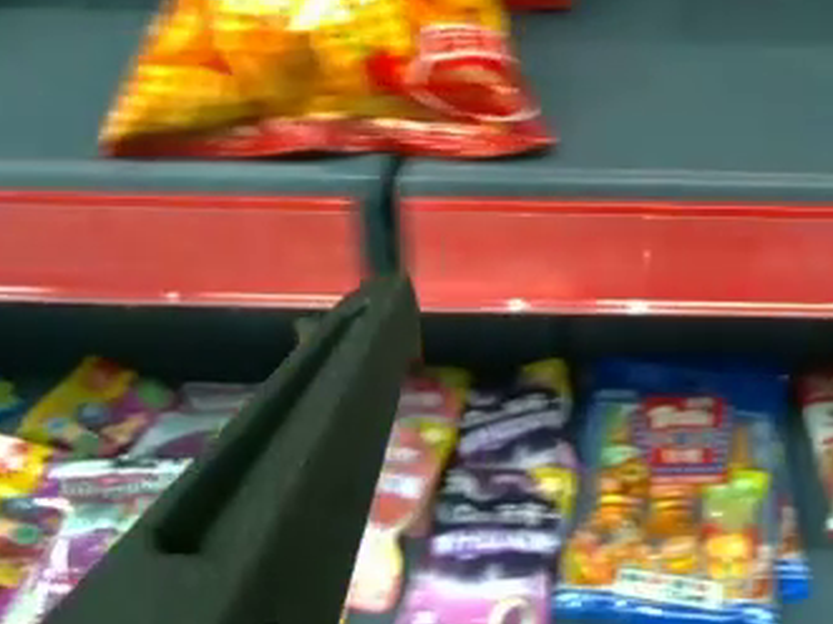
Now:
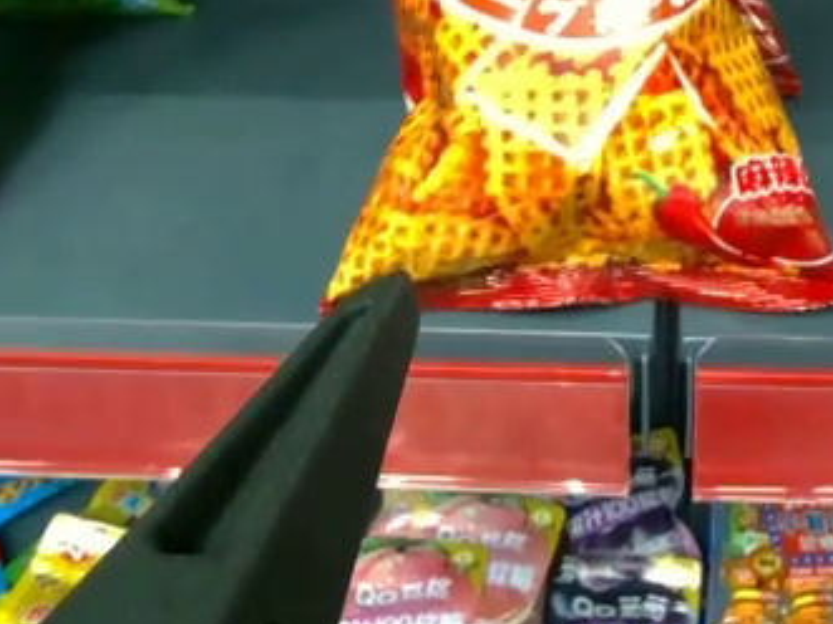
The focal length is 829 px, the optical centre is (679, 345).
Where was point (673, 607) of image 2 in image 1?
[547, 514]
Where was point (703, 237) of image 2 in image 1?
[405, 93]
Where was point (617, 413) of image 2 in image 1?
[342, 237]
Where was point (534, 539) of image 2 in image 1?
[424, 454]
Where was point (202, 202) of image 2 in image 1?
[34, 87]
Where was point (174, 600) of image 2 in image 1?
on the gripper
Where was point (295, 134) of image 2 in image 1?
[127, 39]
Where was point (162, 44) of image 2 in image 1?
out of view
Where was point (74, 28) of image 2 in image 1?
out of view
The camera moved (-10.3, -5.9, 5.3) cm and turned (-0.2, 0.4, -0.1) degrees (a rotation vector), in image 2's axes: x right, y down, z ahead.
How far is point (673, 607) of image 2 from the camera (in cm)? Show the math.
Same point in image 1: (547, 514)
Lens distortion: small
Corrected for the turn = (547, 514) rotated by (0.2, -0.4, 0.1) degrees = (541, 511)
Parallax in x = 541 - 673 = -132 px
Pixels from centre = 541 - 679 = -138 px
Depth = (focal length · move right - pixels from centre · move ahead) / parallax = (829 · (-10.3) - (-138) · 5.3) / (-132) = (-8538.7 - (-731.4)) / (-132) = -7807.3 / (-132) = 59.1 cm
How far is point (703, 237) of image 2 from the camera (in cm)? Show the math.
Same point in image 1: (405, 93)
Lens distortion: small
Corrected for the turn = (405, 93) rotated by (0.2, -0.4, 0.1) degrees = (399, 89)
Parallax in x = 399 - 703 = -304 px
Pixels from centre = 399 - 679 = -280 px
Depth = (focal length · move right - pixels from centre · move ahead) / parallax = (829 · (-10.3) - (-280) · 5.3) / (-304) = (-8538.7 - (-1484)) / (-304) = -7054.7 / (-304) = 23.2 cm
